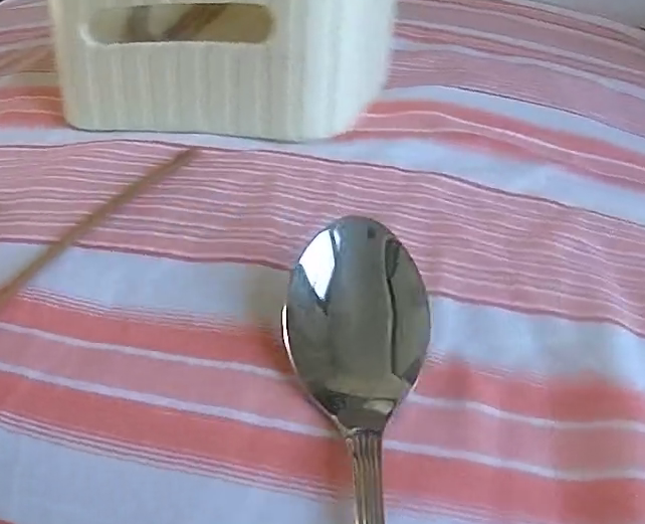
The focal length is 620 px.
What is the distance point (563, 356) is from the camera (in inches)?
7.07

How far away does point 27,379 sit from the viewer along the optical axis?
0.17 meters

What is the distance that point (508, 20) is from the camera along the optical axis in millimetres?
551

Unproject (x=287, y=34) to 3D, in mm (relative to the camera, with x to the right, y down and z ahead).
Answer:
(-16, -101, 259)

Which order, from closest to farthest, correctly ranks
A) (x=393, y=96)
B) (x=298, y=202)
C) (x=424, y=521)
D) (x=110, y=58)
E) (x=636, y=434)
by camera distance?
1. (x=424, y=521)
2. (x=636, y=434)
3. (x=298, y=202)
4. (x=110, y=58)
5. (x=393, y=96)

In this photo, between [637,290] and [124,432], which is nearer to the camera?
[124,432]

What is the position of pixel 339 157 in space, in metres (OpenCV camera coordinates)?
(0.007, -0.048, 0.276)

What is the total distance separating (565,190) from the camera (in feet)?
0.88

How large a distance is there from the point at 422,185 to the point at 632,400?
5.07 inches

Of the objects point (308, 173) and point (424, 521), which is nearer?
point (424, 521)

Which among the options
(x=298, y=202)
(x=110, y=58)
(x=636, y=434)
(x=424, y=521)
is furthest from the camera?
(x=110, y=58)

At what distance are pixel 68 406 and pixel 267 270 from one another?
3.14 inches

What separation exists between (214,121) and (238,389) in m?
0.17

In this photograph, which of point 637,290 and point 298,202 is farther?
point 298,202

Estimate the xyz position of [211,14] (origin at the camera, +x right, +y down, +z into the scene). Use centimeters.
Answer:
(-5.0, -11.5, 26.3)

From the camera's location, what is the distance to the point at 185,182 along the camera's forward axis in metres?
0.26

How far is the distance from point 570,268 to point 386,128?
0.12 metres

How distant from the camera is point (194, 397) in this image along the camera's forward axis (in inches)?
6.40

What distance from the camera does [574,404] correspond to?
0.537ft

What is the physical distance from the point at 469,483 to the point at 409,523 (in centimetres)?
2.0

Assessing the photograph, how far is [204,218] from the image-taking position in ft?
0.77

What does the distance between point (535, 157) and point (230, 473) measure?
0.22 metres

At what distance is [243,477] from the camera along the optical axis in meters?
0.14
